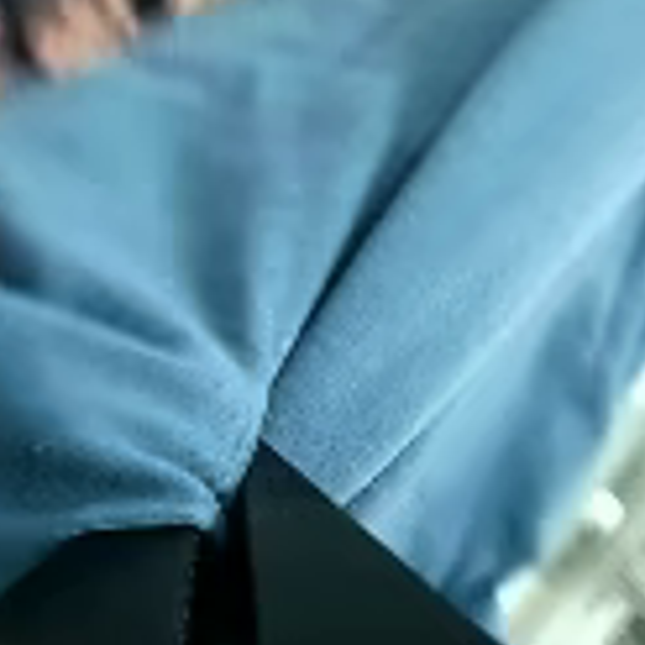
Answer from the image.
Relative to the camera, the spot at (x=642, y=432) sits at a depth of 26 inches.
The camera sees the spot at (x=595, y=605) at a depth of 26 inches.
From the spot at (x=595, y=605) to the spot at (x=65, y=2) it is 18 inches.
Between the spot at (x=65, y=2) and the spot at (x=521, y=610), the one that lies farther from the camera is the spot at (x=521, y=610).
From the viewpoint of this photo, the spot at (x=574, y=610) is 25 inches away.
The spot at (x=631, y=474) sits 27 inches from the camera.
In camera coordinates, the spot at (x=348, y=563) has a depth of 6 inches.
